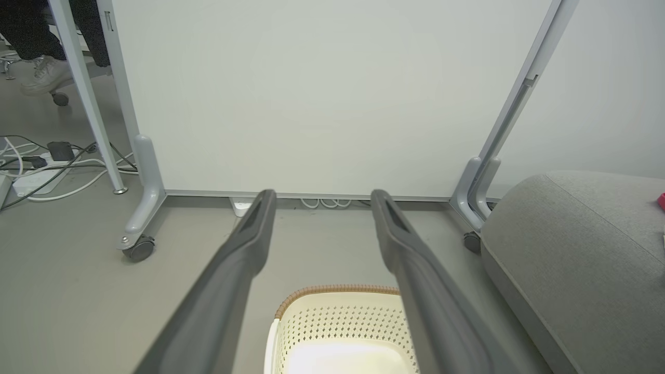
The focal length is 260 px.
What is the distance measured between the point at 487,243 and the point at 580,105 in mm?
537

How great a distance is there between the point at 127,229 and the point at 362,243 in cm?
59.3

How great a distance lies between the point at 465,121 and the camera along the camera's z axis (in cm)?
71.2

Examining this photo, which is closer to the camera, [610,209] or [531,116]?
[610,209]

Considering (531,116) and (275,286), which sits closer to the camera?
(275,286)

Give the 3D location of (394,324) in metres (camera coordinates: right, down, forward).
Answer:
(0.121, 0.277, 0.481)

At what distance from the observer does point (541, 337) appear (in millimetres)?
475

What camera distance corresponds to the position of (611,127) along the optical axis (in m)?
0.795

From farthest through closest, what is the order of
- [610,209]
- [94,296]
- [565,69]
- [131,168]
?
1. [131,168]
2. [565,69]
3. [94,296]
4. [610,209]

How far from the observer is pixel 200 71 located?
549 mm

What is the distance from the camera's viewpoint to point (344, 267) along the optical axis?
0.661 m

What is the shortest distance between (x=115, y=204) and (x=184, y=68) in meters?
0.486

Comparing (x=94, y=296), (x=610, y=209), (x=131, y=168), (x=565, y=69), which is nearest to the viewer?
(x=610, y=209)

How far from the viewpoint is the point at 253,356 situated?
1.514 feet

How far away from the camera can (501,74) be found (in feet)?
2.127

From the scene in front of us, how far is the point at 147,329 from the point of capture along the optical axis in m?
0.471

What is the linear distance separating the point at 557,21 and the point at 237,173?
0.905 m

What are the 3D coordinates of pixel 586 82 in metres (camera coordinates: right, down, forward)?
(0.738, -0.280, 0.693)

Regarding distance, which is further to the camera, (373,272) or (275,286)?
(373,272)

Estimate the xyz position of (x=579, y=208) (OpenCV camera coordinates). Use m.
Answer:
(0.458, 0.053, 0.448)

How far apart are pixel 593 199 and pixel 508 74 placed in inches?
14.71

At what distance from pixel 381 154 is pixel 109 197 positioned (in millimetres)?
828

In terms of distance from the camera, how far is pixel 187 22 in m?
0.495
